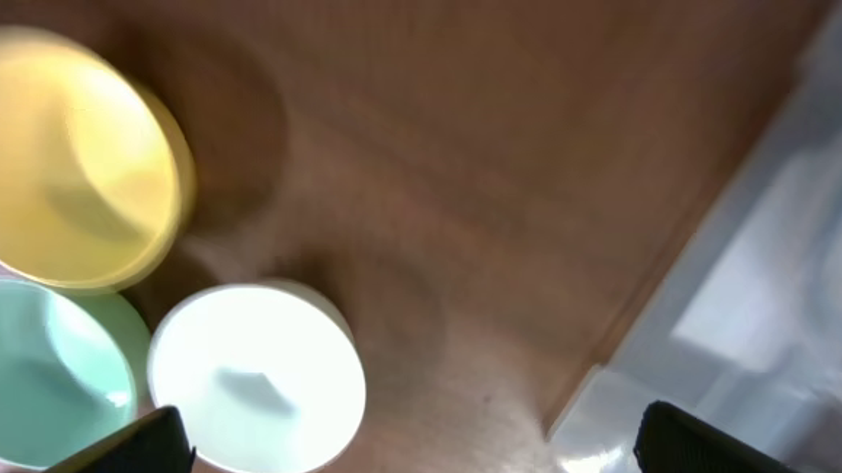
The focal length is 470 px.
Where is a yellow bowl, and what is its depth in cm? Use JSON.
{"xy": [73, 172], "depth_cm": 27.2}
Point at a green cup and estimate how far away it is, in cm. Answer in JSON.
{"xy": [50, 348], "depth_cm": 30.6}
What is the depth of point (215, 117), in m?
0.264
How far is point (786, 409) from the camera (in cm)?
30.8
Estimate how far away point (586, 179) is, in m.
0.270
